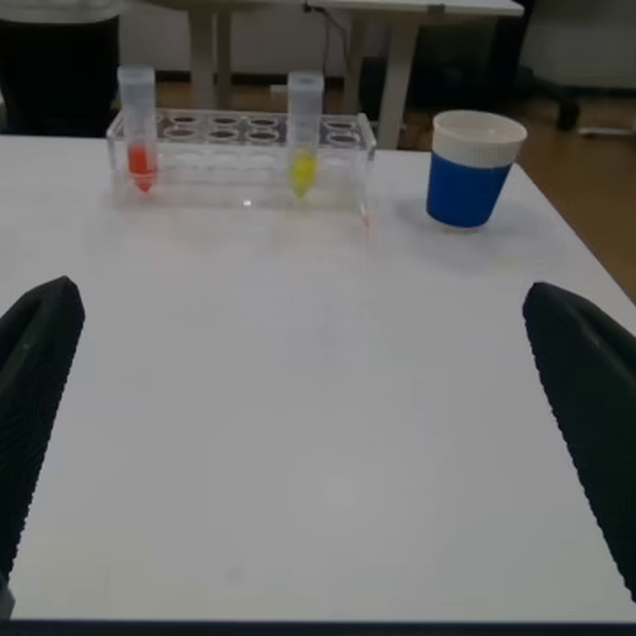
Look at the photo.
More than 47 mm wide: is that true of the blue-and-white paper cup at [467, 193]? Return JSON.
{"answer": true}
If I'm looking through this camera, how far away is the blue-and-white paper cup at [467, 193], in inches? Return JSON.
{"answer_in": 19.7}
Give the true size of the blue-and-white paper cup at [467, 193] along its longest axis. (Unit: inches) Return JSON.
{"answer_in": 4.1}
